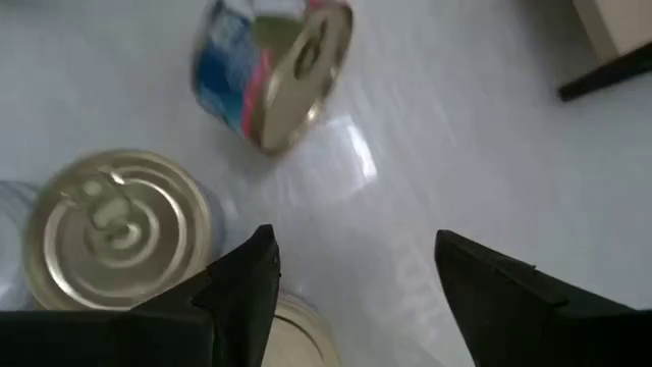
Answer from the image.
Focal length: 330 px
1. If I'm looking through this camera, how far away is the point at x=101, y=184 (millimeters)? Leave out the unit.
157
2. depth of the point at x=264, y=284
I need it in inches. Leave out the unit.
3.4
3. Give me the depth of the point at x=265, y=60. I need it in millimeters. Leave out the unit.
133
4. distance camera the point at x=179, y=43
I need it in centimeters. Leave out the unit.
21.4
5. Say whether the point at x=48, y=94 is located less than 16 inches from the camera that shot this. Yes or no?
yes
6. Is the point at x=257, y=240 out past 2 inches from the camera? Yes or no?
yes
